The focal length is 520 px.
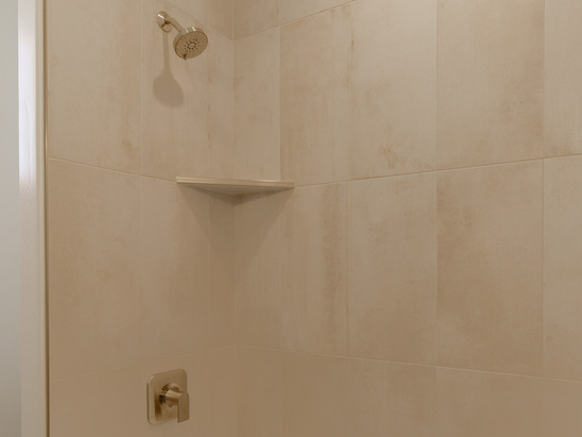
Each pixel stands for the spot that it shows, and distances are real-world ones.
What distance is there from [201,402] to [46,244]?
67cm

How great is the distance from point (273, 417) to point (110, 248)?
2.38 ft

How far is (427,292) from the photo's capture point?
1321 millimetres

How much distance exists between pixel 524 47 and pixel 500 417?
0.88 m

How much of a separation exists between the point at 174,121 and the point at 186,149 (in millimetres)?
83

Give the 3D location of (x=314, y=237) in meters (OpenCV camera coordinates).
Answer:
(0.07, 0.06, 1.53)

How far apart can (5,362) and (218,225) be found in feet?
4.76

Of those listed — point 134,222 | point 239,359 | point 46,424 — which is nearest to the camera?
point 46,424

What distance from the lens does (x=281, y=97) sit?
5.39 ft

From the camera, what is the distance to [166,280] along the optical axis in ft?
4.77

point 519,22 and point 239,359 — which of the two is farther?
point 239,359

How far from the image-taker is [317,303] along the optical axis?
4.95ft

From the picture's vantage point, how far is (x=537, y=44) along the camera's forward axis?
1214 millimetres

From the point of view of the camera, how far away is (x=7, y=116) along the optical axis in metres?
2.47

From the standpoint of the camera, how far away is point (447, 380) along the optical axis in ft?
4.17

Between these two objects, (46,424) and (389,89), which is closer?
(46,424)

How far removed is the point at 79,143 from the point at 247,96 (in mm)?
626

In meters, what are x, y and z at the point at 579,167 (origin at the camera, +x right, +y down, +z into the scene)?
(0.64, -0.11, 1.14)

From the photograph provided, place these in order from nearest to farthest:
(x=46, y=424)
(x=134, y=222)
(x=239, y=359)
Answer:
1. (x=46, y=424)
2. (x=134, y=222)
3. (x=239, y=359)

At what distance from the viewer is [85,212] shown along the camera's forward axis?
1.26 m

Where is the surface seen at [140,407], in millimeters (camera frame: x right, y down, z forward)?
(-398, 506, 1349)

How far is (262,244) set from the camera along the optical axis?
163 centimetres
